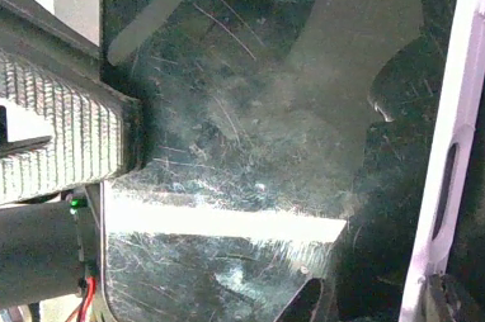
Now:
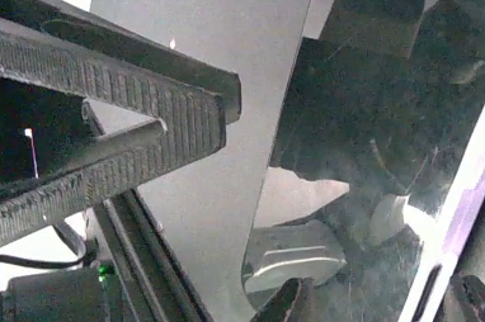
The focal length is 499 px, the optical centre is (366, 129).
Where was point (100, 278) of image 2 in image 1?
[72, 211]
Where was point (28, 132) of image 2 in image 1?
out of view
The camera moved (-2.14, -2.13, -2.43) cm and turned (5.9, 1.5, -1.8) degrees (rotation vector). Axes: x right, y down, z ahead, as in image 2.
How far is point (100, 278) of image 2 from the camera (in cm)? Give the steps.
Match in image 1: (72, 211)
Lens distortion: small
Corrected for the turn = (72, 211) rotated by (-5.9, -1.5, 1.8) degrees = (44, 257)
Shift in x = 44 - 100 = -56 px
Pixels from centre = 44 - 366 = -322 px
Depth = (focal length · move right - pixels from centre · move ahead) / shift = (499 · (-2.14) - (-322) · (-2.43)) / (-56) = (-1067.86 - 782.46) / (-56) = -1850.32 / (-56) = 33.0 cm
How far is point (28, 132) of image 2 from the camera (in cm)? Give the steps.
Match in image 1: out of view, so can't triangulate
Depth by eye ≈ 16.1 cm
